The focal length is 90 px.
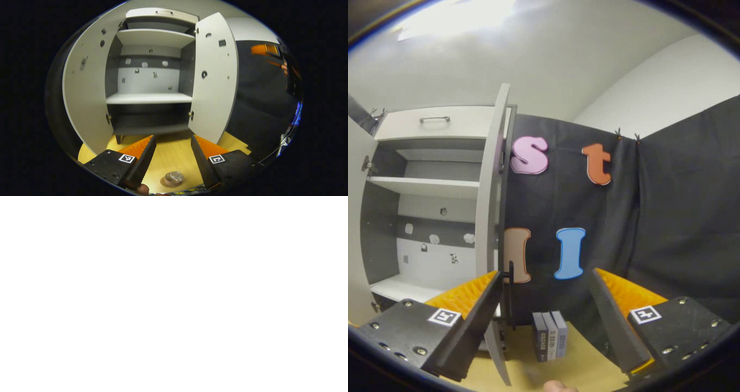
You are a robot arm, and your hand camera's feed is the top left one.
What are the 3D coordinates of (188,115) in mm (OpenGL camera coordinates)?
(86, -105, -483)

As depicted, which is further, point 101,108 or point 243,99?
point 243,99

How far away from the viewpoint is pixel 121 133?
0.36 m

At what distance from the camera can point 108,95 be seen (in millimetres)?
405

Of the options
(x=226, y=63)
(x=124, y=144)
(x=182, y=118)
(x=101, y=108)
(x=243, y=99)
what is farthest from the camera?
(x=243, y=99)

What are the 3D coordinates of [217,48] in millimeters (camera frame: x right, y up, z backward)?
(175, 227, -263)

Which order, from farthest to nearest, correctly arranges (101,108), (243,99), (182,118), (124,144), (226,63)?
1. (243,99)
2. (182,118)
3. (124,144)
4. (101,108)
5. (226,63)

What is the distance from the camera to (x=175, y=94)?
0.58 m

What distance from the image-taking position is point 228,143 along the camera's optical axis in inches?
17.20

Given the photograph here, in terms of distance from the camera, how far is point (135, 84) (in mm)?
610

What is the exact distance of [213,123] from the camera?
11.92 inches

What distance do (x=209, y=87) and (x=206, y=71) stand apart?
8.2cm

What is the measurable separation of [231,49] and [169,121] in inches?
20.82

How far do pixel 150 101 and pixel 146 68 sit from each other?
0.34 m

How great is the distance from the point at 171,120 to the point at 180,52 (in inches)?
23.74

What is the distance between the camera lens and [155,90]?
670mm

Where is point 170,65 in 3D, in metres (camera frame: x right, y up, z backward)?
(-0.025, 0.299, -0.637)

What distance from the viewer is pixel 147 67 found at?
59.5 centimetres

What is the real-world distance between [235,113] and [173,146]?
0.68m

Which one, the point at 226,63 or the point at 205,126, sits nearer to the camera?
the point at 226,63

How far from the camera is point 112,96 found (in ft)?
1.39

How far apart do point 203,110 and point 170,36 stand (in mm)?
523
